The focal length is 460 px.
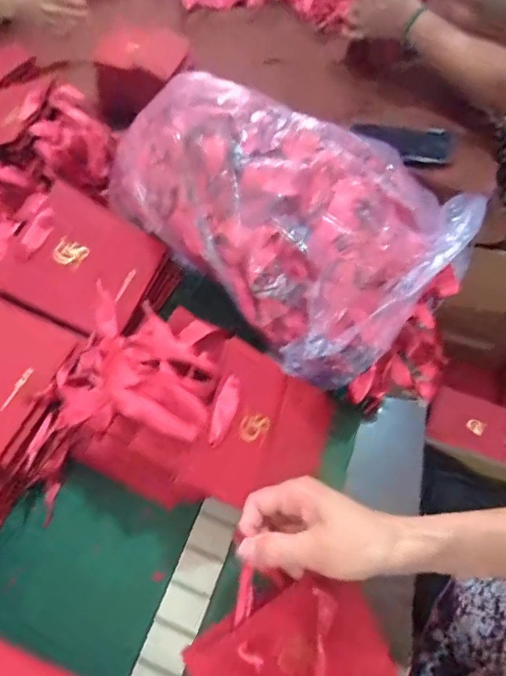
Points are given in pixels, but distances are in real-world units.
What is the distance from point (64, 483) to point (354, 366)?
1.001ft

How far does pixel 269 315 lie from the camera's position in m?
0.455

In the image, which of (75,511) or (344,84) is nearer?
(75,511)

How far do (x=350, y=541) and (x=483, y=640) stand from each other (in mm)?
261

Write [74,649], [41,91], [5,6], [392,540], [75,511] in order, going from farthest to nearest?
[5,6], [41,91], [75,511], [74,649], [392,540]

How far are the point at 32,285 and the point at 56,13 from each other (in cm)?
67.5

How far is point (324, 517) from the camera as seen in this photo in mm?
332

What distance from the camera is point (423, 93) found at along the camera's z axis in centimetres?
85.0

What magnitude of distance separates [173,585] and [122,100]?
717 mm

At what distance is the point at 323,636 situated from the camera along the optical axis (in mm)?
336

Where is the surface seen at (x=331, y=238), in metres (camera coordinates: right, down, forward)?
(0.078, -0.099, 0.455)

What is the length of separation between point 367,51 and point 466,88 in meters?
0.193

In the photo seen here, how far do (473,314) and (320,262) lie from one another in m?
0.525

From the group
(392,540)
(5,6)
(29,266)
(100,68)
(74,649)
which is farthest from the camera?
(5,6)

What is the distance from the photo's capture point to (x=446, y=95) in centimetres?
83.9

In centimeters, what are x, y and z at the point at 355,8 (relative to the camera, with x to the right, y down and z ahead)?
(19.2, -61.4, 85.6)

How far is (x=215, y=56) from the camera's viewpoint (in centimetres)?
106.7

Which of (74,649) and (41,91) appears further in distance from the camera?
(41,91)

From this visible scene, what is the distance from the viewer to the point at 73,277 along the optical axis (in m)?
0.502

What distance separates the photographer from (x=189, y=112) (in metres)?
0.471

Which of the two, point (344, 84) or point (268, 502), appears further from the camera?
point (344, 84)

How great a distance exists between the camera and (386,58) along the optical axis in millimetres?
791

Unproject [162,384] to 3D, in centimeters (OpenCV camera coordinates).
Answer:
(-7.8, 4.0, 39.5)
